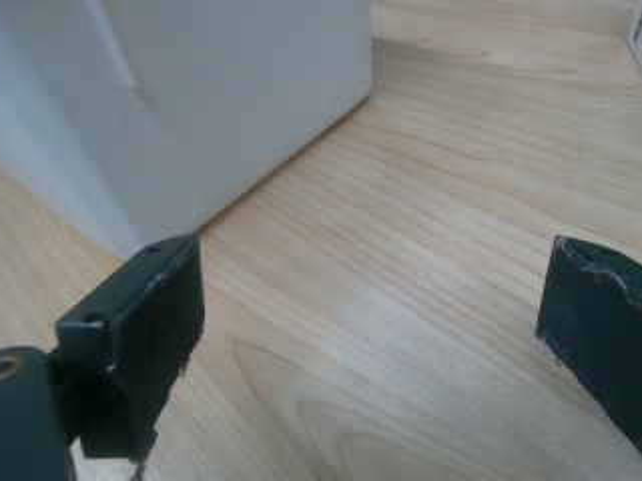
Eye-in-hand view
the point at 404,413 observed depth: 0.12 meters
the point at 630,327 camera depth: 0.07 meters
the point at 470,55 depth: 0.26 meters
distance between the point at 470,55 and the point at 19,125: 0.23 meters
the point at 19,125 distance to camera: 0.12 meters
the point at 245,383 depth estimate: 0.13 meters
